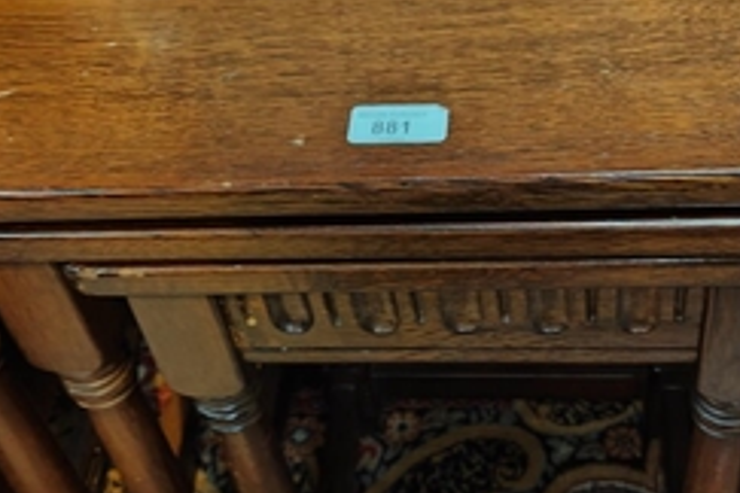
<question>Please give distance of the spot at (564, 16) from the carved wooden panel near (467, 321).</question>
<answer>15.5cm</answer>
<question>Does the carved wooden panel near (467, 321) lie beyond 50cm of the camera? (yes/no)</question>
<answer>Yes</answer>
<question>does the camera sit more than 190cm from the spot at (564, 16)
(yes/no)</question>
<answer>No</answer>
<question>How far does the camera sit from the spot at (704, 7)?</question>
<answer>85.4cm</answer>
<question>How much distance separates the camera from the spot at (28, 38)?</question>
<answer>87.4cm</answer>
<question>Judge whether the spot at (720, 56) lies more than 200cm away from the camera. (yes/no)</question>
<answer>No</answer>
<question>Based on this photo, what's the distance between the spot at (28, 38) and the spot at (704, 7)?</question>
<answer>30.8cm</answer>
